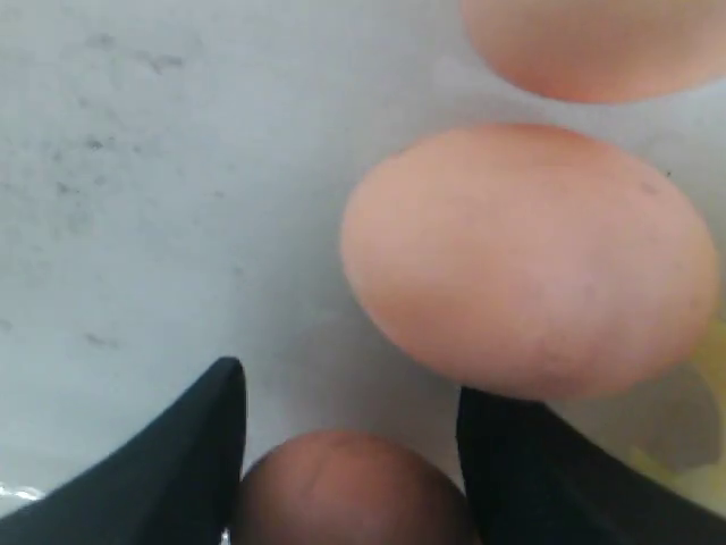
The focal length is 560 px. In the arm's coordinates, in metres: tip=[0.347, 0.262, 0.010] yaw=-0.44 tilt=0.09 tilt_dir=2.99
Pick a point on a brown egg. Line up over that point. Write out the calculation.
Brown egg: pixel (345, 488)
Going straight down, the gripper lands at: (358, 398)
Offset right in the picture ≈ 0.000 m
Offset up in the picture ≈ 0.003 m
Picture right, in the arm's axes = (cos(yaw), sin(yaw)) = (cos(-0.44), sin(-0.44)) = (0.905, -0.426)
Picture up, in the arm's axes = (-sin(yaw), cos(yaw)) = (0.426, 0.905)
Move = offset right × picture right + offset up × picture up = 0.000 × (0.905, -0.426) + 0.003 × (0.426, 0.905) = (0.001, 0.003) m
New position = tip + move = (0.347, 0.262) + (0.001, 0.003) = (0.348, 0.265) m
Length of the move = √(0.001² + 0.003²) = 0.003 m
Lined up to begin with (within 0.02 m)? 0.003 < 0.02, so yes
